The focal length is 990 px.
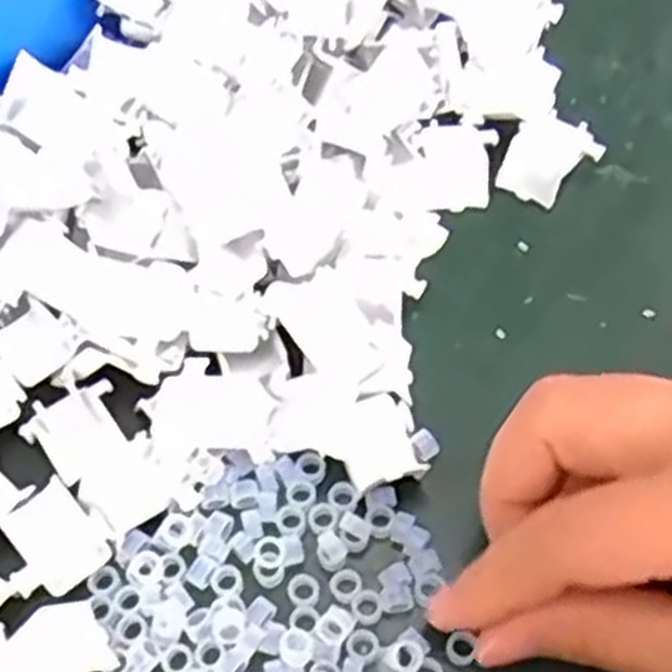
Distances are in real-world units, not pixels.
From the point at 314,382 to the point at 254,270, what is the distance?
0.040 metres

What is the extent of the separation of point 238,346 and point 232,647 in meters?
0.089

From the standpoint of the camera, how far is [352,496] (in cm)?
28.9

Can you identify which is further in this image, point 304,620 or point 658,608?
point 304,620

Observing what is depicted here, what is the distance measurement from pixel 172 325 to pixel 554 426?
122 millimetres

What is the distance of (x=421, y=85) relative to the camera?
1.158ft

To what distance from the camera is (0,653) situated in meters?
0.263

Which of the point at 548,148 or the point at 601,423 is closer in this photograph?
the point at 601,423

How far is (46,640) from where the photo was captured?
0.871 feet

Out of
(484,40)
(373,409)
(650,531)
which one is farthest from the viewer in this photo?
(484,40)

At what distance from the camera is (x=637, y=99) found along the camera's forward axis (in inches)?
14.52

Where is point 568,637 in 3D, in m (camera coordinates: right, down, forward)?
(0.057, 0.074, 0.239)

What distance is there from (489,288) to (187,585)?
0.136 m

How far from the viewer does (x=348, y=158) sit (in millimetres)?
324

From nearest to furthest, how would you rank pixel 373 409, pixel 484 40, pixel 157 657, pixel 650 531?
pixel 650 531
pixel 157 657
pixel 373 409
pixel 484 40

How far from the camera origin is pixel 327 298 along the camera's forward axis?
0.977 ft

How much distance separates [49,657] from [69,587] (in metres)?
0.020

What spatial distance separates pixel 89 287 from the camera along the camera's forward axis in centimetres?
30.7

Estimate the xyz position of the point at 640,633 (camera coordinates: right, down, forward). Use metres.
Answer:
(0.072, 0.071, 0.232)

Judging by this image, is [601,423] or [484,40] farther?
[484,40]

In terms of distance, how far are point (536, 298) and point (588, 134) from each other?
0.066m

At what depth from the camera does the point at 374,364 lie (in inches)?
11.79

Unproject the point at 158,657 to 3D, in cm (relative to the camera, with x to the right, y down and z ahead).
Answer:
(-4.8, 8.7, 26.4)
